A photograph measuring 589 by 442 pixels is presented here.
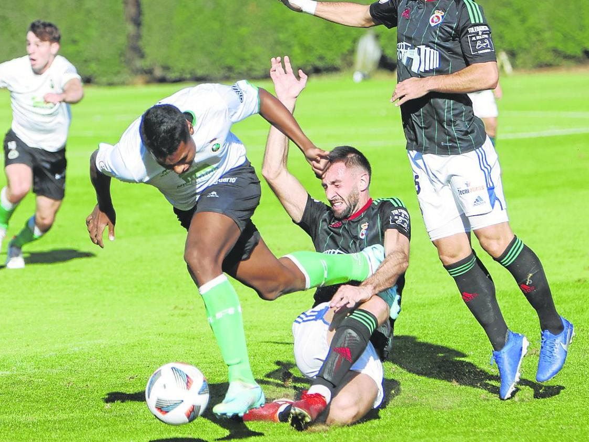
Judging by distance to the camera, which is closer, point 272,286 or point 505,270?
point 272,286

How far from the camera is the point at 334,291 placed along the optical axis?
1263cm

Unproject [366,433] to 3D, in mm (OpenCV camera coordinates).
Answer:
(414, 1214, 10165)

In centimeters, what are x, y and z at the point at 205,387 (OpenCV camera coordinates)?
(-51, 95, 1013)

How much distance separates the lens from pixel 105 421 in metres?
10.9

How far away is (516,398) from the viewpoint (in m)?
11.7

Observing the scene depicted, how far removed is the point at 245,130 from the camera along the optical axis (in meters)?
50.1

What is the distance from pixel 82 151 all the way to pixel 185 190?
3261 cm

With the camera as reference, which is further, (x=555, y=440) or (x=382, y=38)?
(x=382, y=38)

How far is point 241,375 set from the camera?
1006 centimetres

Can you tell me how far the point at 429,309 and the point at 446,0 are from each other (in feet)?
18.2

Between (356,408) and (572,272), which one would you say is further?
(572,272)

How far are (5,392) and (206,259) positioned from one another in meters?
2.70

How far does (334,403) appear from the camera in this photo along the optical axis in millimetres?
10477

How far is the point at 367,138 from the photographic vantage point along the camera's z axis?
44.3 m

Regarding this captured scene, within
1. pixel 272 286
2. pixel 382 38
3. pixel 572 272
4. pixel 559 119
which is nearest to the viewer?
pixel 272 286

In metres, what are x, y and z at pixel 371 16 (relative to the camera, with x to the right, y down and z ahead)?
(0.59, -1.58, 13.70)

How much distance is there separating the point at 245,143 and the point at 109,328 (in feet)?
88.4

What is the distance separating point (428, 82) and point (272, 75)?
173 cm

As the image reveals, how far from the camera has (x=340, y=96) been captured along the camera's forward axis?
6744cm

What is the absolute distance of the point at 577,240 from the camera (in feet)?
75.9

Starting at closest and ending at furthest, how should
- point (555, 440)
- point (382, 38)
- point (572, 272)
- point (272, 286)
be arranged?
point (555, 440), point (272, 286), point (572, 272), point (382, 38)

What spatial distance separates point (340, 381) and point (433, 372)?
258cm
